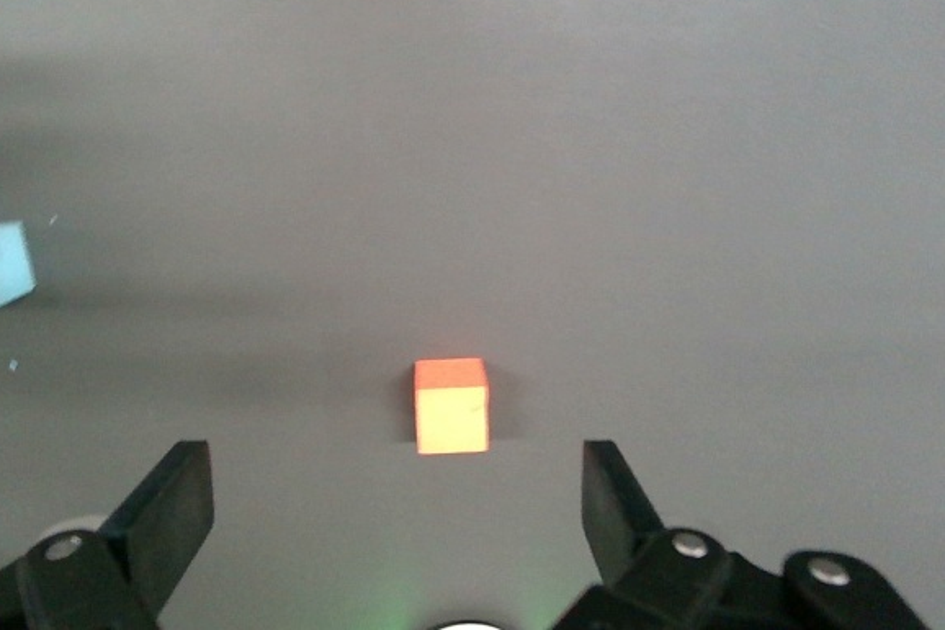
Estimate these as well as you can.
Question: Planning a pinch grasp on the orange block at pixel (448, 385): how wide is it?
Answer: about 2.5 in

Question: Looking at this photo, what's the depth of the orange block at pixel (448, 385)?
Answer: about 21.7 in

